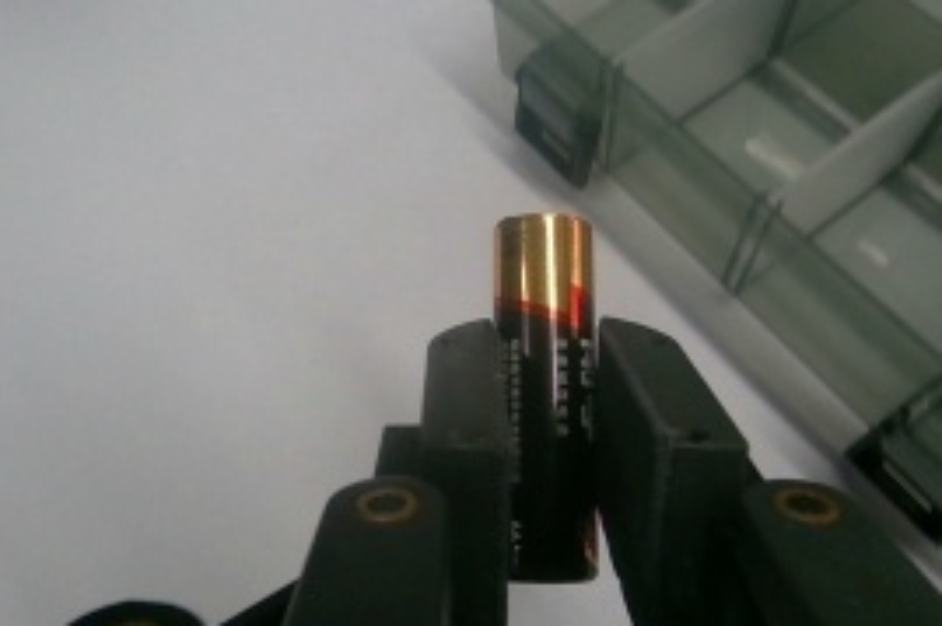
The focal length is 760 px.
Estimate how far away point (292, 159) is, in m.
0.22
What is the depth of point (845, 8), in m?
0.19
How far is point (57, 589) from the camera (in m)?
0.18
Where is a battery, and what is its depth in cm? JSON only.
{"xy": [544, 278], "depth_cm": 10.6}
